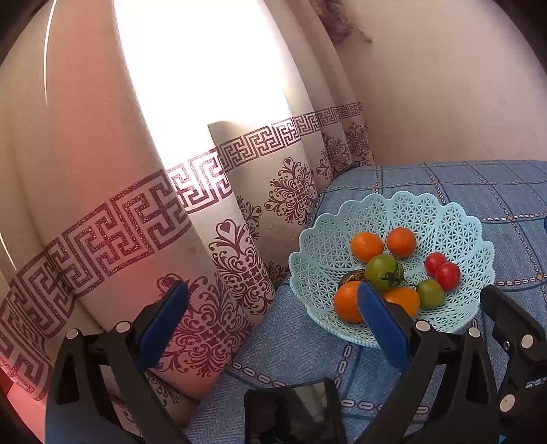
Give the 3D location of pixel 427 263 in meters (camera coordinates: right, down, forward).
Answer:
(0.165, 0.042, 0.174)

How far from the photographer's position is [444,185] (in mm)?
295

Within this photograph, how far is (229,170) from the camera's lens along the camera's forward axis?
1.143 ft

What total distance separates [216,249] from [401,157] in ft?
3.69

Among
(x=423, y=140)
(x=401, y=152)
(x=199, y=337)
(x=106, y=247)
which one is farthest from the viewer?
(x=401, y=152)

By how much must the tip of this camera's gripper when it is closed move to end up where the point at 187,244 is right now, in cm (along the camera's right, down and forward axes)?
(-6.2, -2.0, 1.7)

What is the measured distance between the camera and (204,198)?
0.627 ft

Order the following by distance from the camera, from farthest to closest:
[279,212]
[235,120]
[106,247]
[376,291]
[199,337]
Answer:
[279,212]
[235,120]
[199,337]
[106,247]
[376,291]

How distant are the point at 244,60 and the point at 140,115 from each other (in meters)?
0.33

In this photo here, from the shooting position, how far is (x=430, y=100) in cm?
68.3

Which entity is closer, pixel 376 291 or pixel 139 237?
pixel 376 291

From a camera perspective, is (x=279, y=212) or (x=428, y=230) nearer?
(x=428, y=230)

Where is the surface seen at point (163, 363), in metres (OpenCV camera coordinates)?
(-0.097, 0.127, 0.142)

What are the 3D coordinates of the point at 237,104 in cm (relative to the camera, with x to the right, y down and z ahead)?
(-6.0, -21.3, 32.8)

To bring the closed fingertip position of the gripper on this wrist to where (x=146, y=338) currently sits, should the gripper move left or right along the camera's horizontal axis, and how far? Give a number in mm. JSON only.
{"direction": "left", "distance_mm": 49}

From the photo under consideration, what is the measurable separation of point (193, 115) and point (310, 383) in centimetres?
26.6

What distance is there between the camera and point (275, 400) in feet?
0.42

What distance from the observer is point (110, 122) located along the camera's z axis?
3.76 inches

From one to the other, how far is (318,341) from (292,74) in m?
0.52

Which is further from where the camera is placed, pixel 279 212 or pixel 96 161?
pixel 279 212

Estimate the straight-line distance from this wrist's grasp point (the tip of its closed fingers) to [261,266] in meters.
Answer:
0.12

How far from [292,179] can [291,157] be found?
0.04 m

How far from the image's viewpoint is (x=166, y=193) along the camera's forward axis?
0.13m

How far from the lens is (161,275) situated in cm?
13.8

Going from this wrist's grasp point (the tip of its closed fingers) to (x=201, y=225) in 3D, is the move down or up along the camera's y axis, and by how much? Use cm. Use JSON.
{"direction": "up", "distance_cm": 3.3}

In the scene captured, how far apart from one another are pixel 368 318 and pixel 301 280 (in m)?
0.11

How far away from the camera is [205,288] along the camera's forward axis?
161 millimetres
